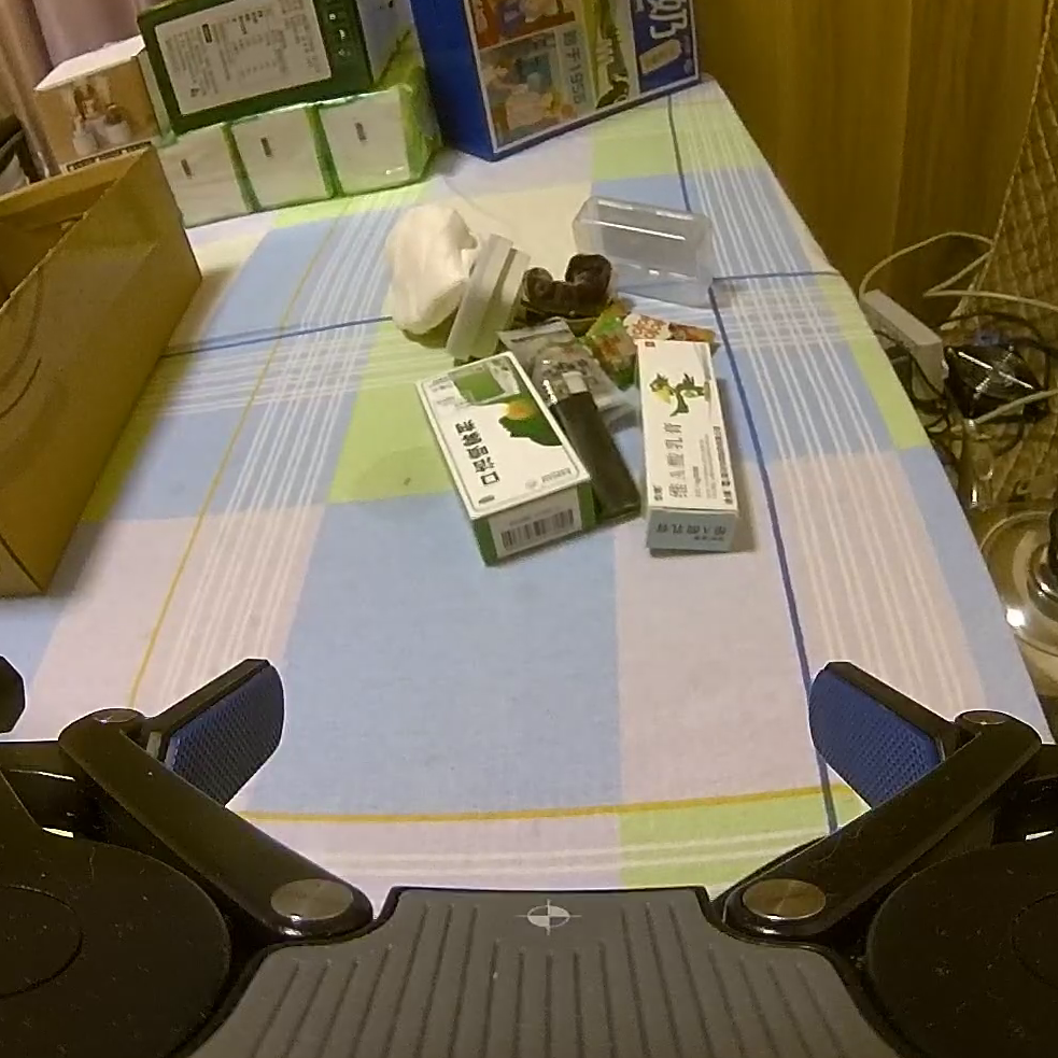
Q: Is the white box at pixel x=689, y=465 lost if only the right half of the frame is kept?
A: No
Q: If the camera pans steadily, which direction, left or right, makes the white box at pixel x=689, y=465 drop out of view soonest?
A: Left
